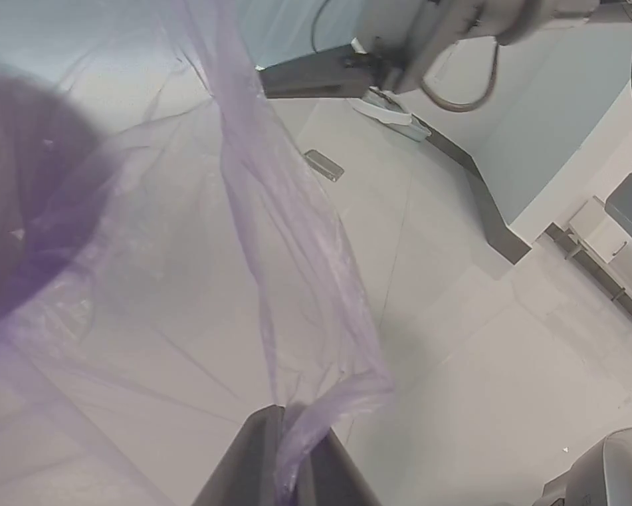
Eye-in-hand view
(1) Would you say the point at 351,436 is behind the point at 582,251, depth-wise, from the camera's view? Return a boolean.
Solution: false
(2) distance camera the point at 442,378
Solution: 53.4 cm
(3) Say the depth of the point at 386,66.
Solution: 16.1 cm
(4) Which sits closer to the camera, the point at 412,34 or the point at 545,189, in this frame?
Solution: the point at 412,34
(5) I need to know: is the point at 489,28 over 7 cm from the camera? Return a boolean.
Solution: true
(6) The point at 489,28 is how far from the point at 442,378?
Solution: 51.8 cm
